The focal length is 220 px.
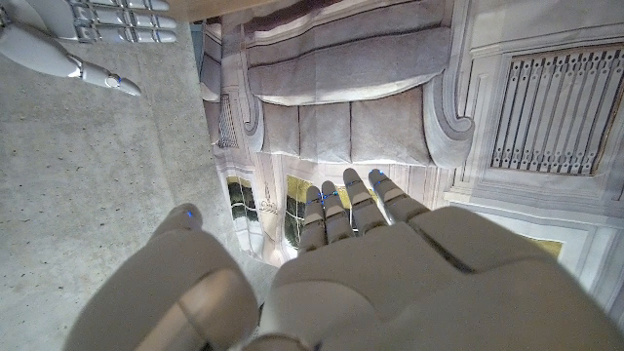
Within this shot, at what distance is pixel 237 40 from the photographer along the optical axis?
677mm

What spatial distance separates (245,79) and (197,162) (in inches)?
16.04

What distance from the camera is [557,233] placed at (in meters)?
0.415

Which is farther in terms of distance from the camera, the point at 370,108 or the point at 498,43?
the point at 370,108

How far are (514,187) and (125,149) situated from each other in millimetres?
1039

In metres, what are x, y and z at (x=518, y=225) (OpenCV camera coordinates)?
(0.425, 0.081, 0.440)

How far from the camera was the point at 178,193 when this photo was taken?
888 millimetres

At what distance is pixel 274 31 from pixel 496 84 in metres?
0.541

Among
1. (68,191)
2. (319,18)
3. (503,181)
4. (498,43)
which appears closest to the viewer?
(498,43)

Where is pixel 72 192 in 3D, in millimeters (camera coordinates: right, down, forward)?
(-676, 28, 623)

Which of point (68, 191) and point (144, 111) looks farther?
point (144, 111)

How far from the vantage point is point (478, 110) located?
435 millimetres

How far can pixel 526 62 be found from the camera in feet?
1.246

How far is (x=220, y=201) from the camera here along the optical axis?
3.523 feet

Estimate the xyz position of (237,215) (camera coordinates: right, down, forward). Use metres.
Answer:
(-0.341, 0.150, 1.042)

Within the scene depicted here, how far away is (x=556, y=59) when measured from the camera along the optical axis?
0.358m

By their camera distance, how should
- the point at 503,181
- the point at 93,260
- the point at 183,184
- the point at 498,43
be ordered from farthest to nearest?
1. the point at 183,184
2. the point at 93,260
3. the point at 503,181
4. the point at 498,43

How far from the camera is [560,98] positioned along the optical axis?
36.7cm

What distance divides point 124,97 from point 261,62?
43.3 cm

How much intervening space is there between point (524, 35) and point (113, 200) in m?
1.100

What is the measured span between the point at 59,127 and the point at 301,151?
64.6cm

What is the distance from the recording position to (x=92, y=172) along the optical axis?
648mm

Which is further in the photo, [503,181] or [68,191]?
[68,191]
